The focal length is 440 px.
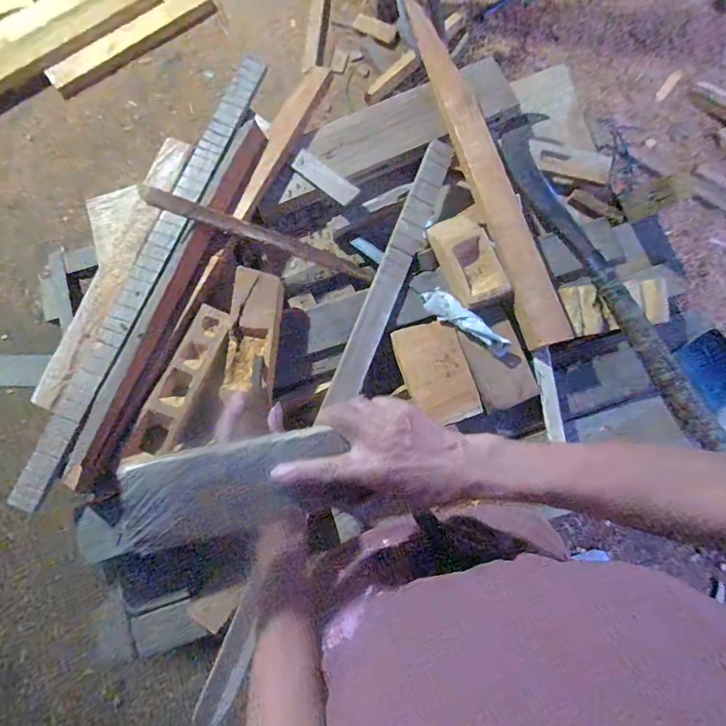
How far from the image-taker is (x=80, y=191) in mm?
1380

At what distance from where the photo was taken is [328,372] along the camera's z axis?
2.122 feet

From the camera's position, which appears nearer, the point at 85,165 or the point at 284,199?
the point at 284,199

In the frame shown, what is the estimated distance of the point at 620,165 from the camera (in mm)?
1473

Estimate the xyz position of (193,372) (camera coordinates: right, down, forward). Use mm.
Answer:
(-235, 12, 605)

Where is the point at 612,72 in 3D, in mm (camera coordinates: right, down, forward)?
(942, -1098, 1663)

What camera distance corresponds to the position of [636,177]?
4.881 feet

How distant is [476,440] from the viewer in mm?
351

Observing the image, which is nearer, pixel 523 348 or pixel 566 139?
pixel 523 348

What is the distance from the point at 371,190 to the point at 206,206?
0.26 meters

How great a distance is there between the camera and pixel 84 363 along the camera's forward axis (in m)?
0.61

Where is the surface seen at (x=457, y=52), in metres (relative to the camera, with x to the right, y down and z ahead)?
(0.326, -1.075, 1.508)

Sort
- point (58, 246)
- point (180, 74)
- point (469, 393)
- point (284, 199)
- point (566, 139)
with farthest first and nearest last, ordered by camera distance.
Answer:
1. point (180, 74)
2. point (58, 246)
3. point (566, 139)
4. point (284, 199)
5. point (469, 393)

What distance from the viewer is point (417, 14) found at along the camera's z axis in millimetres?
706

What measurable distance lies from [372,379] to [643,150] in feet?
4.95

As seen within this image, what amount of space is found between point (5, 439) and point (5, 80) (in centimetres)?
122.6

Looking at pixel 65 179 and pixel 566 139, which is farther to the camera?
pixel 65 179

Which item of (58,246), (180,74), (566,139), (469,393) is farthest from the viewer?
(180,74)

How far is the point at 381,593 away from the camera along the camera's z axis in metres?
0.39

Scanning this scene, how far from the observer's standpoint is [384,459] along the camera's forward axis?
0.34m

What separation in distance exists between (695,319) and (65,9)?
2333mm

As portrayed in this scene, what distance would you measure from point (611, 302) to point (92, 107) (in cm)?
171.5

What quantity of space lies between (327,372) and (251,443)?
0.30 m
